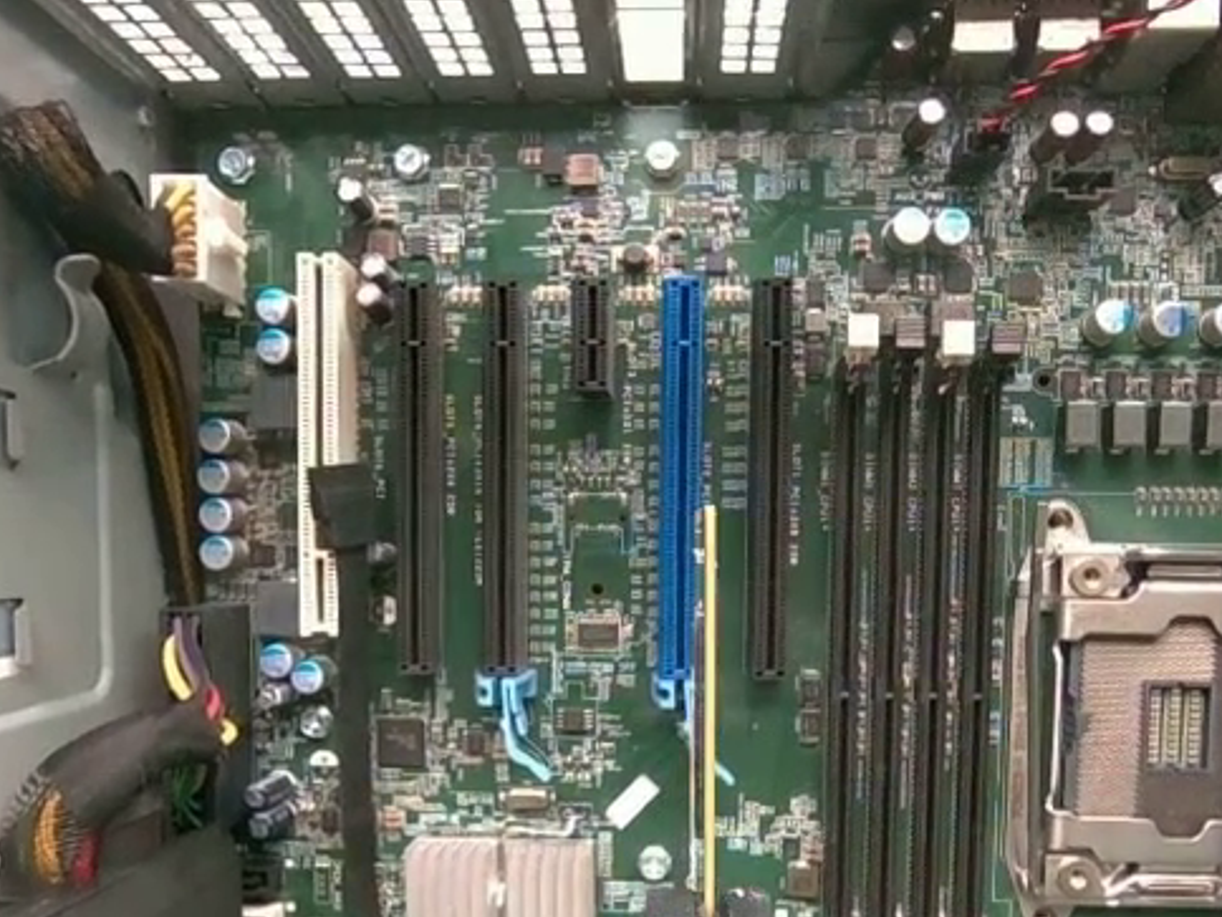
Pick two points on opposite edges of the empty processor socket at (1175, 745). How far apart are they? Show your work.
Physical size ≈ 8.4 cm
Endpoints: (1172, 905), (1180, 547)
Apparent size = √((1180 − 1172)² + (905 − 547)²) = 358 px
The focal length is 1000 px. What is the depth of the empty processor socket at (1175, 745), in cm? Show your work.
Distance = focal length × physical size / apparent size = 1000 × 8.4 / 358 = 23.5 cm
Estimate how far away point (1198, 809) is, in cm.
23.1
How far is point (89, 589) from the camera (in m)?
0.21
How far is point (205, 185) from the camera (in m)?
0.21
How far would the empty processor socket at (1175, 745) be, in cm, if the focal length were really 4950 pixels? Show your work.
Distance = focal length × physical size / apparent size = 4950 × 8.4 / 358 = 116.1 cm
